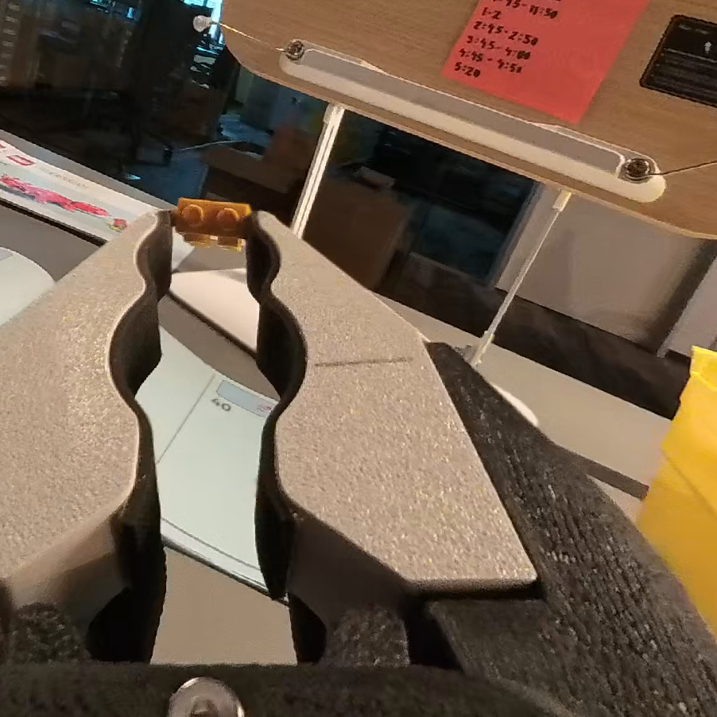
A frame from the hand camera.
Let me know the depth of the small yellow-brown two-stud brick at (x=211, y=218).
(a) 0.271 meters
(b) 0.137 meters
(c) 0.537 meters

(b) 0.137 meters

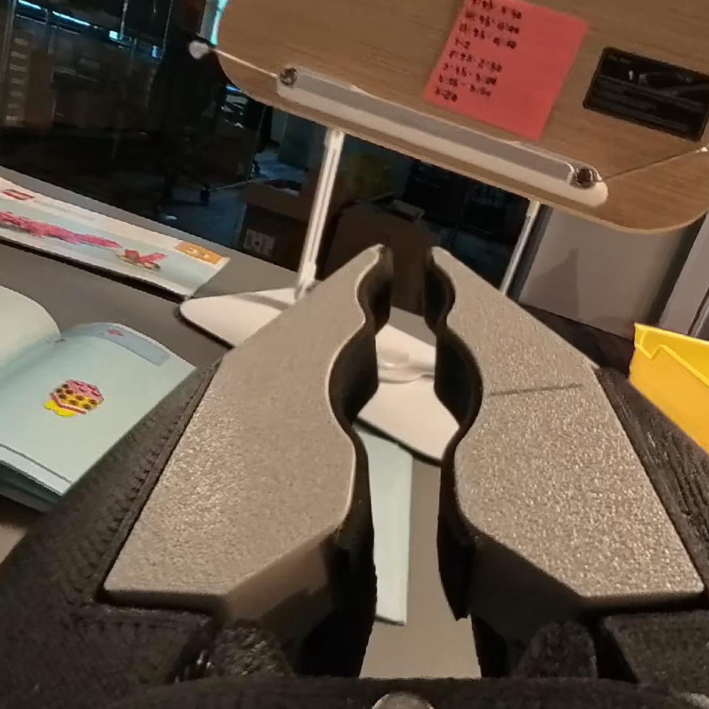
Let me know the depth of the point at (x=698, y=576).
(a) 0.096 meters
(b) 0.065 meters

(b) 0.065 meters

